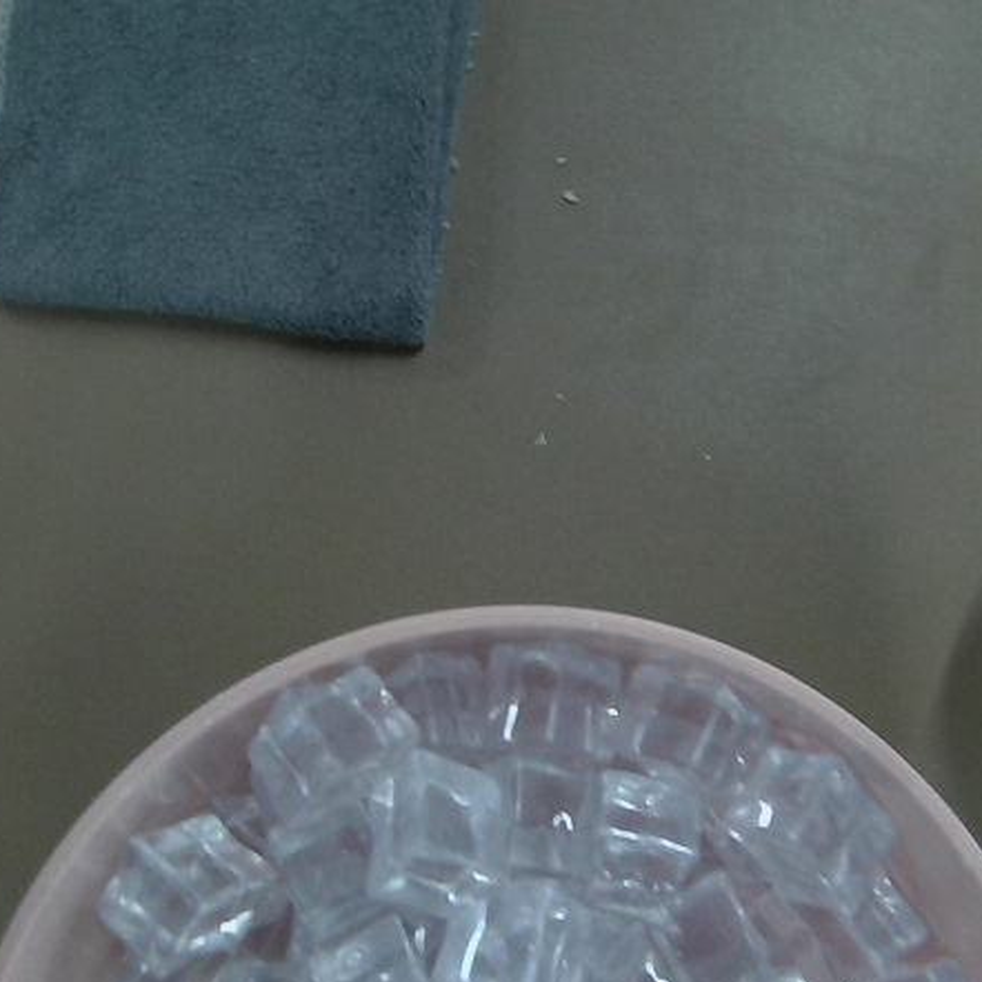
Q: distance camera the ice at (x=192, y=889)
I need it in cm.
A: 19.5 cm
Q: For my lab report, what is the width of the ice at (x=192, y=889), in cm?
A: 2.9 cm
